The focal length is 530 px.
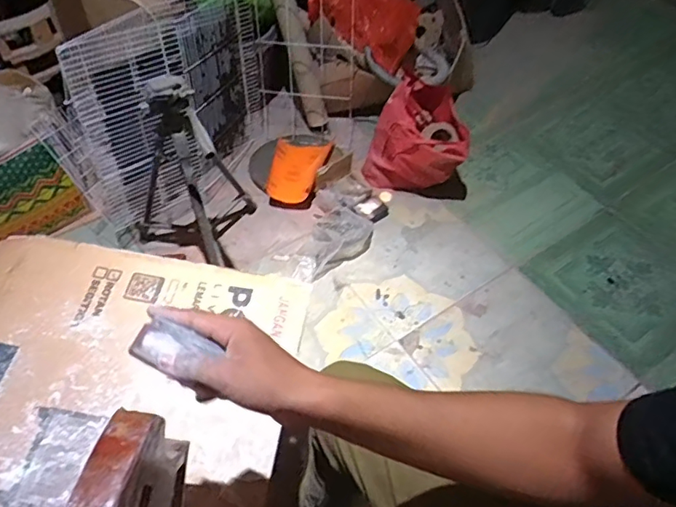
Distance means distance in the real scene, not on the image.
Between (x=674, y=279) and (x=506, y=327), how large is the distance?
1.572 ft

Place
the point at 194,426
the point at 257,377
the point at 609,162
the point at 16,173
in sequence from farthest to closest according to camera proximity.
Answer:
the point at 609,162 > the point at 16,173 > the point at 194,426 > the point at 257,377

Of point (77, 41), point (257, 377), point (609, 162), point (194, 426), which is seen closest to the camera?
point (257, 377)

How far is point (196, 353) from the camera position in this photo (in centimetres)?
43.8

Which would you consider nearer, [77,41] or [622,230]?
[77,41]

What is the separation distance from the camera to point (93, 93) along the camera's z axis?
1138 millimetres

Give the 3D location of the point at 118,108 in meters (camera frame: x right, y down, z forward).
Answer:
(-0.492, -0.324, 1.177)

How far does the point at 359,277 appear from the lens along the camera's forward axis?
1.393 m

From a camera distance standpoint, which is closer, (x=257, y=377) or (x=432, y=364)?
(x=257, y=377)

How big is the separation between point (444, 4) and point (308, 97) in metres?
0.611

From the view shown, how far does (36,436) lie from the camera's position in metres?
0.700

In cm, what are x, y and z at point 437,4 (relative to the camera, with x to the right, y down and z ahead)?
(33.6, -84.3, 180.7)

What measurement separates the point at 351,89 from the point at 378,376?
3.553 ft

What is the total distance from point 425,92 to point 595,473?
1.168 m

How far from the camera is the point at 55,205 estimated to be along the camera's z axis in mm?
1362

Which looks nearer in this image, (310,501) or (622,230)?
(310,501)

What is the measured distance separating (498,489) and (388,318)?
0.889m

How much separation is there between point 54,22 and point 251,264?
0.787 meters

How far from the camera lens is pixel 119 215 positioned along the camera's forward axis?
1.375 m

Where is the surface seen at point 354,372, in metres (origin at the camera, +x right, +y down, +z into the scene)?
(0.021, 0.160, 0.719)

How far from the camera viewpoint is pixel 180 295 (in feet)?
2.733

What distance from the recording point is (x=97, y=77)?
1.134 metres

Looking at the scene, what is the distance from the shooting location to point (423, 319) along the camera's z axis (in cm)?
133.2
